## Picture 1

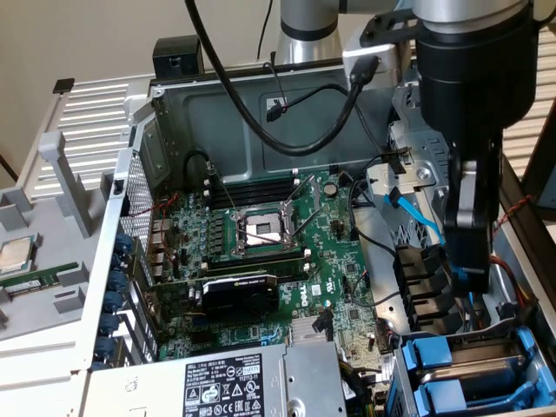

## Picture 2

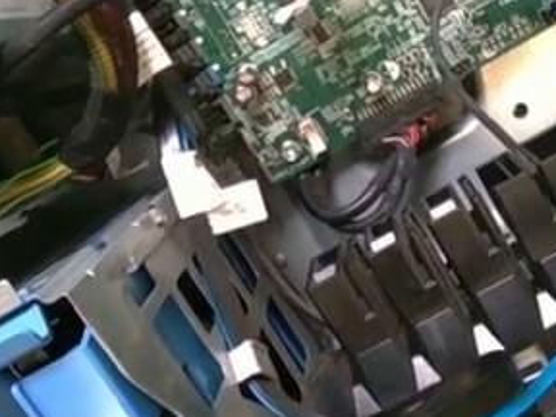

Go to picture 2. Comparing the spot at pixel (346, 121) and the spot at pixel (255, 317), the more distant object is the spot at pixel (346, 121).
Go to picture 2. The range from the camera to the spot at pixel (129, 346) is 176 mm.
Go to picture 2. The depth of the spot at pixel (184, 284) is 226 mm.
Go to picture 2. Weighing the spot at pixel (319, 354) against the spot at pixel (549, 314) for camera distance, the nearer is the spot at pixel (549, 314).
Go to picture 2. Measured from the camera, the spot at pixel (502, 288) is 219 mm away.
